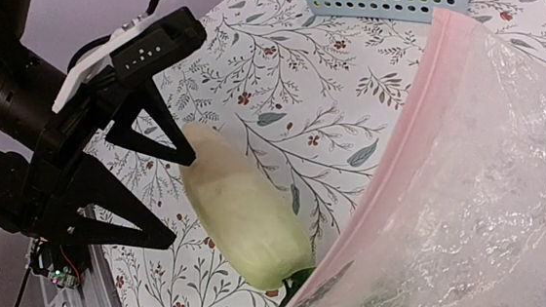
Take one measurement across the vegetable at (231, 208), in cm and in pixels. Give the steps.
Physical size ≈ 6.2 cm
Opposite edges: (205, 228), (269, 181)
Apparent size = √((269 - 205)² + (228 - 181)²) = 79 px
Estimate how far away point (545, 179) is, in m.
0.197
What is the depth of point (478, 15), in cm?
29.3
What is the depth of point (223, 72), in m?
0.418
